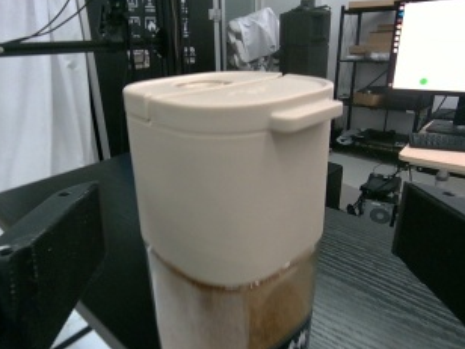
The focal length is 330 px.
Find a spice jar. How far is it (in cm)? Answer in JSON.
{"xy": [231, 215], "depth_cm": 8.9}
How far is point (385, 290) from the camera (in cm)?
19.7
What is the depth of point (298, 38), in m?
2.233
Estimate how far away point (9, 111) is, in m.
1.593
